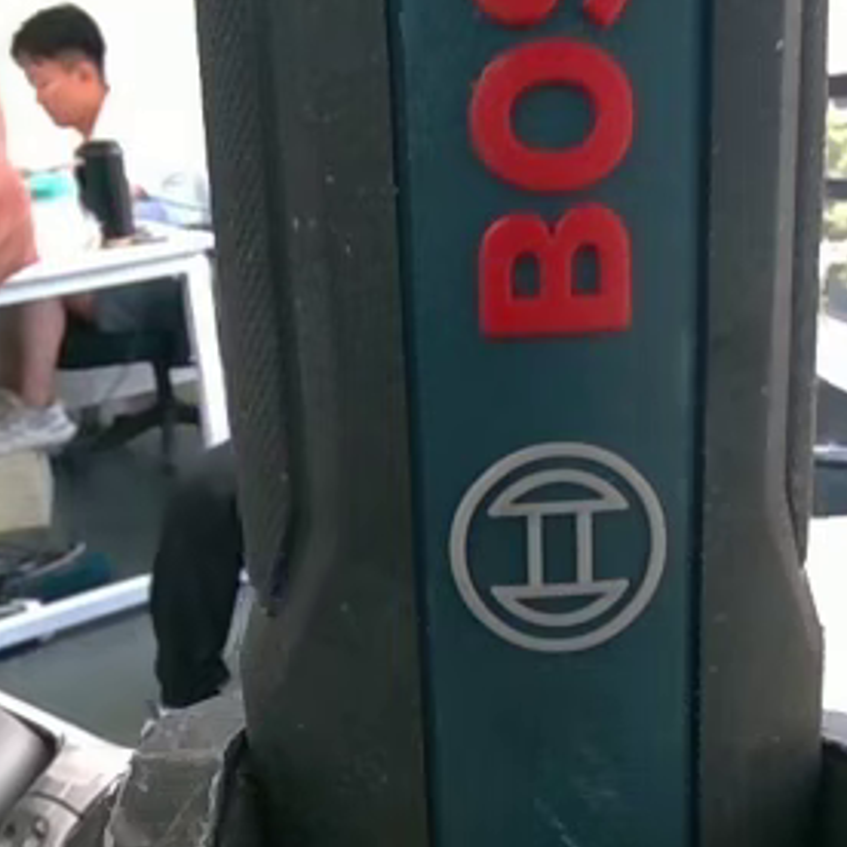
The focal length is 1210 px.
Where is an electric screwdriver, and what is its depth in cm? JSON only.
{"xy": [514, 96], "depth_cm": 6.0}
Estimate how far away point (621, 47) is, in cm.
6.0
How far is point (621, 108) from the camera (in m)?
0.060
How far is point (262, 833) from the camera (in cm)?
7.8
